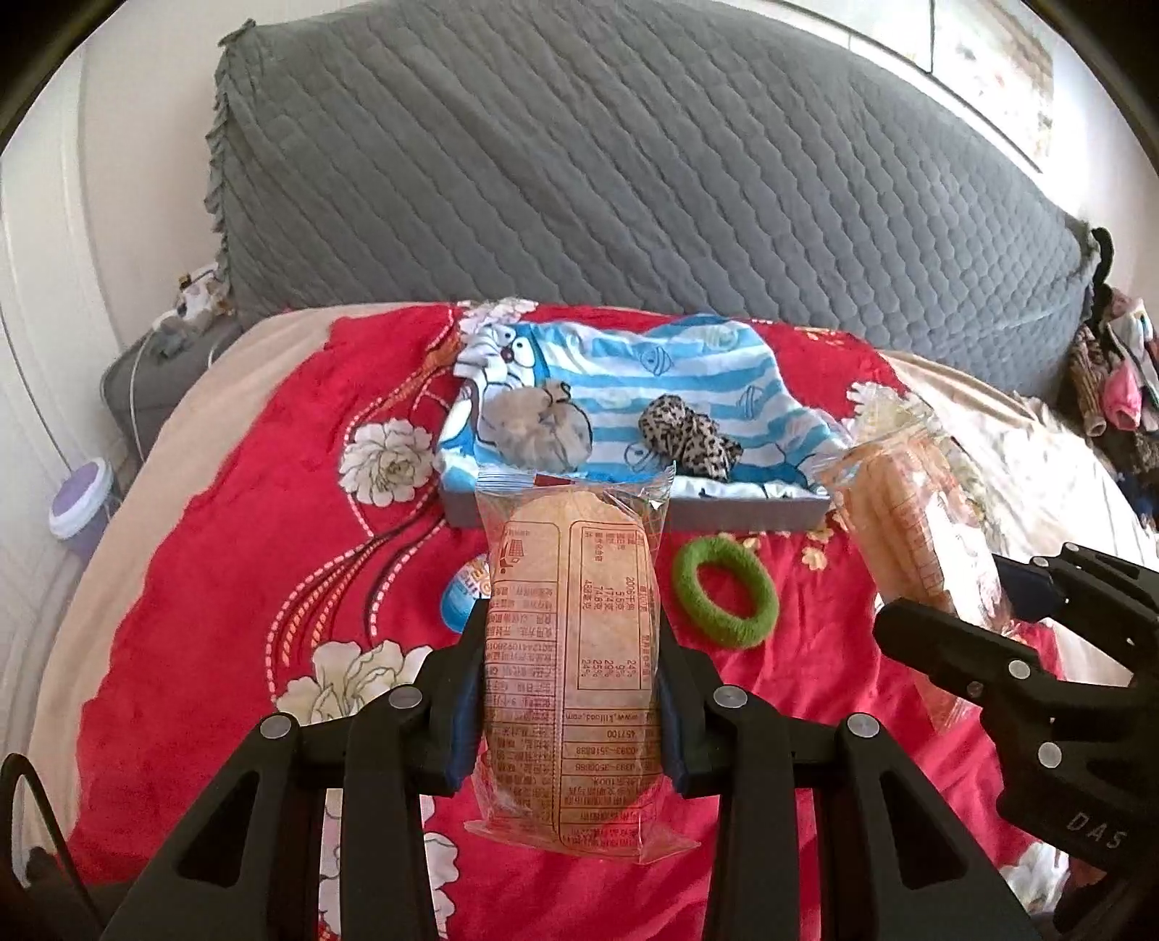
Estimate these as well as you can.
Operator: Seen from the camera, is the motion right or left when the hand shifts sideways from where the small blue packet at 464,587 is to where the leopard scrunchie at 689,435 is?
Robot: Right
Operator: When handing tools across in bottom-to-top image order, which of the beige scrunchie at 537,428 or the small blue packet at 464,587 passes over first?
Robot: The small blue packet
Operator: If y increases upward from the bottom of the image, is the y of the small blue packet at 464,587 minus the y of the beige scrunchie at 537,428 positive or negative?
Robot: Negative
